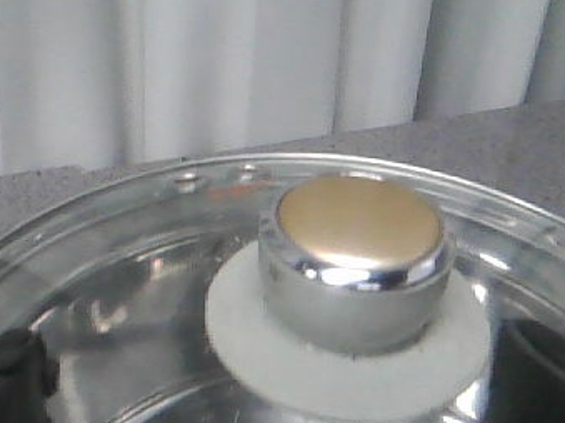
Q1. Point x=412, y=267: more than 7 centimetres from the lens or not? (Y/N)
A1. Y.

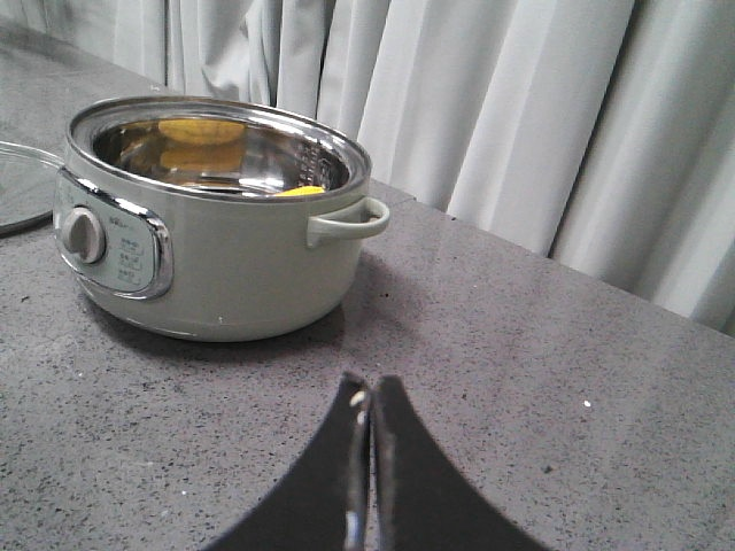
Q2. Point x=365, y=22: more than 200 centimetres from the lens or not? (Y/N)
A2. N.

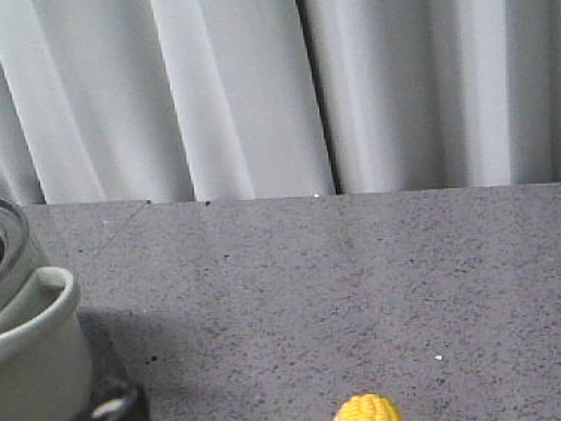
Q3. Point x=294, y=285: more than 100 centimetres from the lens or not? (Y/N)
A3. N.

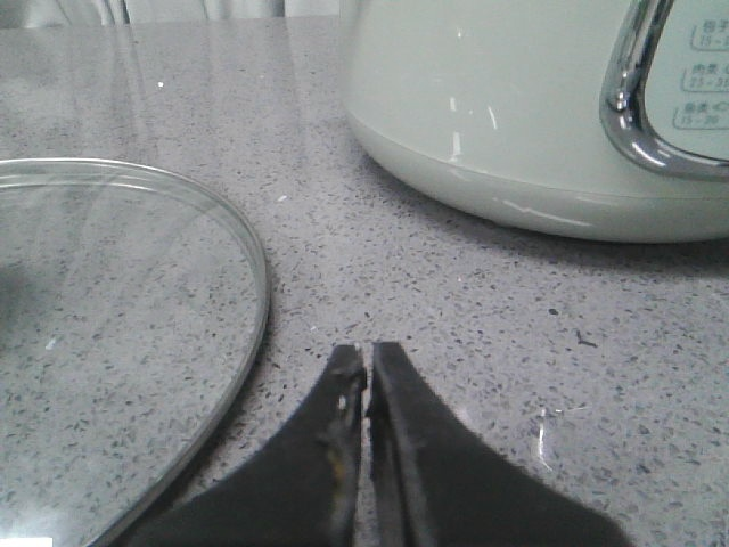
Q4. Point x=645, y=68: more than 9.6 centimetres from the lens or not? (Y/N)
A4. Y.

